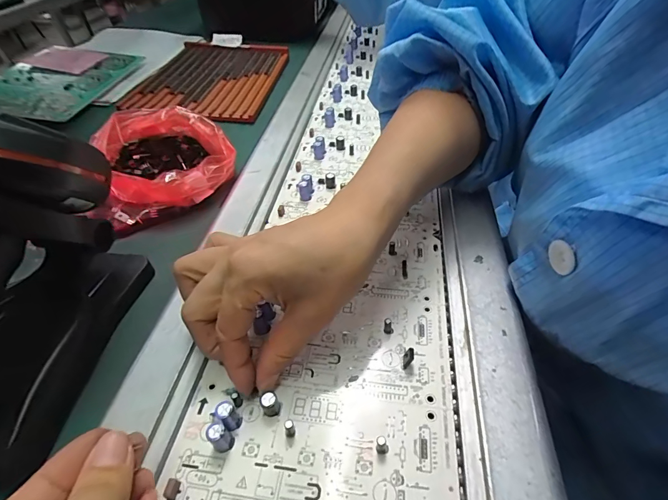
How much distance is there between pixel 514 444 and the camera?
0.644 feet

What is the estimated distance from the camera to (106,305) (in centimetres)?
25.8

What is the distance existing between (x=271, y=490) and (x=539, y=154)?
0.250 meters

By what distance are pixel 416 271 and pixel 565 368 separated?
4.96 inches

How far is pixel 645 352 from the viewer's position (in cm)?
18.1

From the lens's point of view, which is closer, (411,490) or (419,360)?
(411,490)

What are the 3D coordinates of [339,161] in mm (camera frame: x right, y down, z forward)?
(7, -99, 414)

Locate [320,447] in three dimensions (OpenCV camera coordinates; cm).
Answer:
(-0.8, 11.1, 20.8)

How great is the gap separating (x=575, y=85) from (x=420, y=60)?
10.4 cm

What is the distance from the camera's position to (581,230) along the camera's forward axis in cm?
19.4

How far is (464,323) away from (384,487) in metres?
0.114

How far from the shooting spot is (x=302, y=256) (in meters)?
0.198

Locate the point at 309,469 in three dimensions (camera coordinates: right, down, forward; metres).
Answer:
(-0.013, 0.119, 0.200)

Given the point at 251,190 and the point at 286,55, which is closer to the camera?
the point at 251,190

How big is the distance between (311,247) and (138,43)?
775 millimetres

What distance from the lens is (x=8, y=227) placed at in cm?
18.5

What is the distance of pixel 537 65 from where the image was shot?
0.805 ft

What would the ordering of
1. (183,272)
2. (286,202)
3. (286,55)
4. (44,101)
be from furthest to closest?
(286,55) → (44,101) → (286,202) → (183,272)

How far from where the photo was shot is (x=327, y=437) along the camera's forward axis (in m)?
0.212

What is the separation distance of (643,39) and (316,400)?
0.846 ft

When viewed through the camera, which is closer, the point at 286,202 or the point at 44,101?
the point at 286,202

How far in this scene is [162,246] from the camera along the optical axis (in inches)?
12.13

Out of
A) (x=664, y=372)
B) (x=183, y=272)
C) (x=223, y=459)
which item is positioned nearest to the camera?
(x=664, y=372)
